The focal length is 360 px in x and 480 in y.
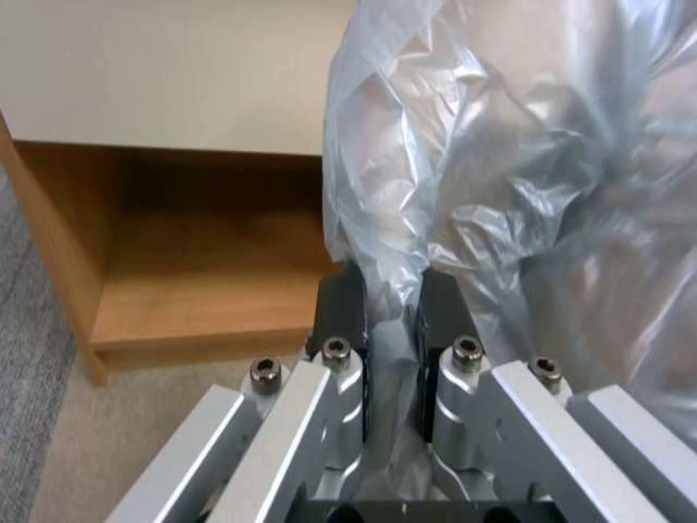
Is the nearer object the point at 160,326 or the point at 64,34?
the point at 64,34

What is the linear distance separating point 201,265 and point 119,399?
166 mm

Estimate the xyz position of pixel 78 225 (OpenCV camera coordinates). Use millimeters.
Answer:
(-303, -29, 394)

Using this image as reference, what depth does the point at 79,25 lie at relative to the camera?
24.4cm

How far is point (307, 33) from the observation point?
0.28m

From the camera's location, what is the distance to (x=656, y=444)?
6.8 cm

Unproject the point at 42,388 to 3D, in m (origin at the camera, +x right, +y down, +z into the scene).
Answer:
(-0.391, 0.123, 0.449)

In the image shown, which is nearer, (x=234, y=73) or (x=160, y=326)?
(x=234, y=73)

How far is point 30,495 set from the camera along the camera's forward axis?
38.4 centimetres

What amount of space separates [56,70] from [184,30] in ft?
0.31

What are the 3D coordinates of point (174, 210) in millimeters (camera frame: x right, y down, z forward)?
(-281, -61, 572)

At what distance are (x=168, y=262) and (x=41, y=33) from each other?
0.29 m

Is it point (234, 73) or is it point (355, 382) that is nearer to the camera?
point (355, 382)

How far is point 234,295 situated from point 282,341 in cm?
8.4

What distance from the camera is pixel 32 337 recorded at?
1.585ft

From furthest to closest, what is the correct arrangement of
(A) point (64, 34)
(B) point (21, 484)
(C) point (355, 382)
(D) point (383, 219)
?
(B) point (21, 484) → (A) point (64, 34) → (D) point (383, 219) → (C) point (355, 382)

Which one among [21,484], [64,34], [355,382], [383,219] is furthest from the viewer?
[21,484]

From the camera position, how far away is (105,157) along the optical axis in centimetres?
47.8

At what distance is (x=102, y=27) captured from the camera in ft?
0.81

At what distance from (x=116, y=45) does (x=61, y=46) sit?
35mm

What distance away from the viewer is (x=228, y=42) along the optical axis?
272mm

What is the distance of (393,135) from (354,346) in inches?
2.32

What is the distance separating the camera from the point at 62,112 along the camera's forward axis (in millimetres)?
271
